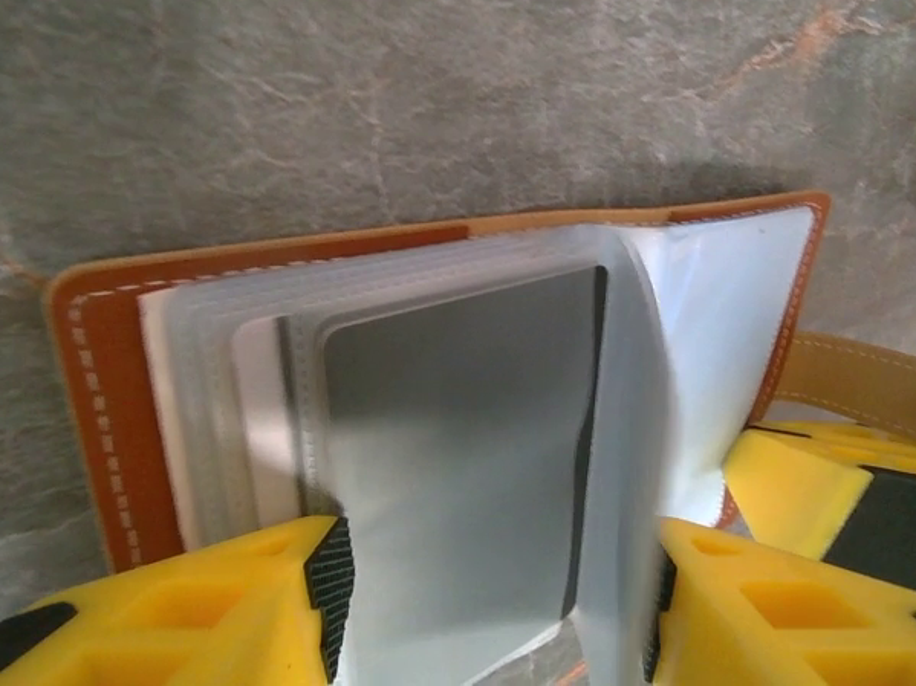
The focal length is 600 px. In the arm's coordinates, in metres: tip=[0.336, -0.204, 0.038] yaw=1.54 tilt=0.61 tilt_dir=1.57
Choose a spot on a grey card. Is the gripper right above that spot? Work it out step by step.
Grey card: at (459, 442)
Spot straight below the gripper: (434, 483)
Gap right in the picture: about 0.005 m
Gap up in the picture: about 0.006 m
Picture right, in the arm's axes = (cos(yaw), sin(yaw)) = (cos(1.54), sin(1.54)) = (0.031, 1.000)
Picture up, in the arm's axes = (-sin(yaw), cos(yaw)) = (-1.000, 0.031)
Move = gap right * picture right + gap up * picture up = 0.005 * (0.031, 1.000) + 0.006 * (-1.000, 0.031) = (-0.006, 0.005) m
Goal = tip + move = (0.336, -0.204) + (-0.006, 0.005) = (0.330, -0.199) m
Length of the move = sqrt((-0.006)^2 + 0.005^2) = 0.008 m
Lined up (within 0.02 m)? 0.008 < 0.02, so yes
